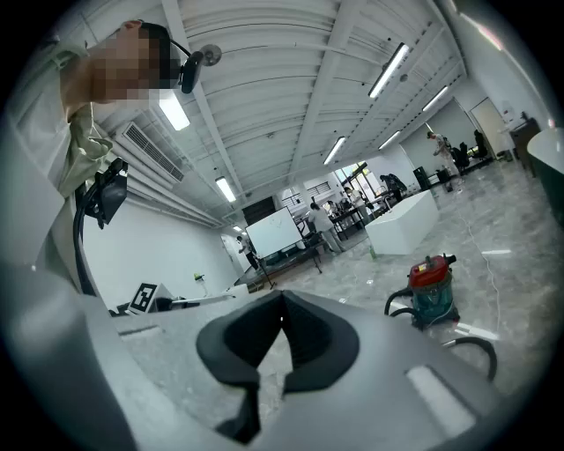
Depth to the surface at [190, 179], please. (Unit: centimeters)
About 229.6 centimeters.
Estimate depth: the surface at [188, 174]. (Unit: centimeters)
About 215.3 centimeters.
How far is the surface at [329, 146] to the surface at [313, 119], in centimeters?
About 185.3 centimeters.
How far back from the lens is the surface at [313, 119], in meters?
About 2.076 meters.
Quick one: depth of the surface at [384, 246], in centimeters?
About 189.2 centimeters.
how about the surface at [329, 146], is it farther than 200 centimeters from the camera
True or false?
True.
